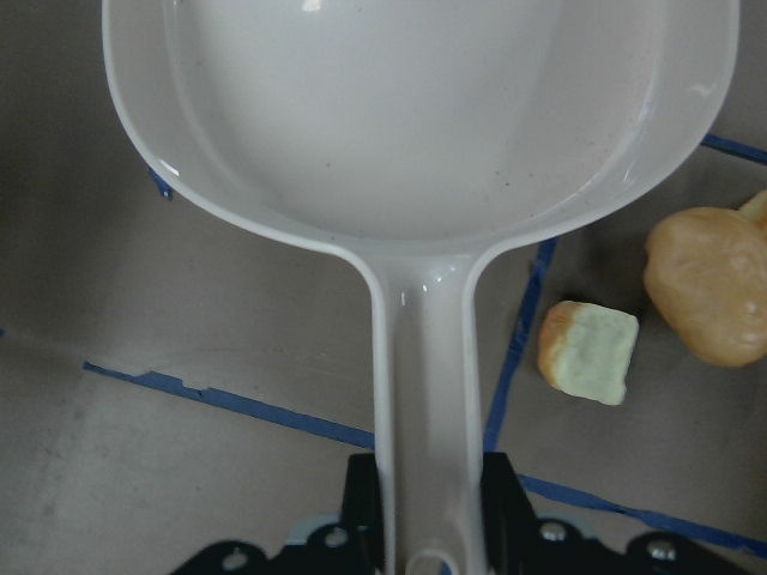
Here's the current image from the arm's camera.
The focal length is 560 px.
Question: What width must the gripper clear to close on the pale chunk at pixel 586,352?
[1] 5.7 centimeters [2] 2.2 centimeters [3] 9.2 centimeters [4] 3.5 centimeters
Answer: 1

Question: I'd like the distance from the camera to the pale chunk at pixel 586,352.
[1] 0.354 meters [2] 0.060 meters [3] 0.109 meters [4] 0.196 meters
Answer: 1

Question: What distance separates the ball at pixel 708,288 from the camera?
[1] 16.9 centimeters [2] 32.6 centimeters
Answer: 2

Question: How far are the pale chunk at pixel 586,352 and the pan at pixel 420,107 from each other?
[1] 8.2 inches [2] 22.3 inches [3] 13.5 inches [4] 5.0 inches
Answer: 1

